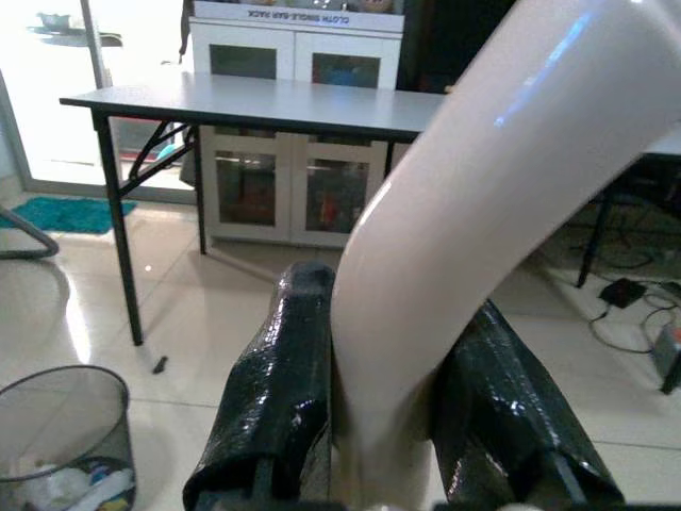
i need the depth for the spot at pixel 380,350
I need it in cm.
It's roughly 6.2 centimeters from the lens.

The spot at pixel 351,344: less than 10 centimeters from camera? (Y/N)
Y

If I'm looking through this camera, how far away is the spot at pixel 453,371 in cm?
Estimated at 6.2 centimeters.

